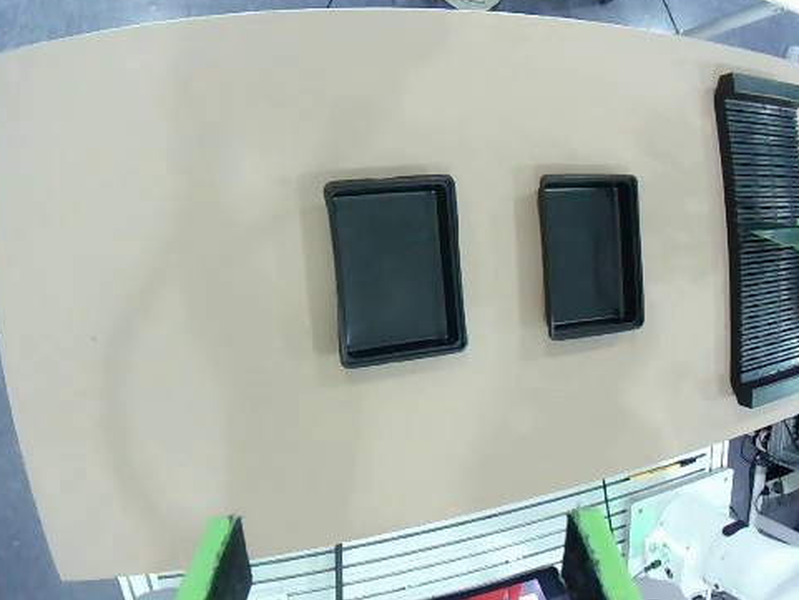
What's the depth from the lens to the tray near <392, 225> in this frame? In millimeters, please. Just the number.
630
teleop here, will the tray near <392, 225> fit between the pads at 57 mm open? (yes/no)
No.
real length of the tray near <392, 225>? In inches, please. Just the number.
7.4
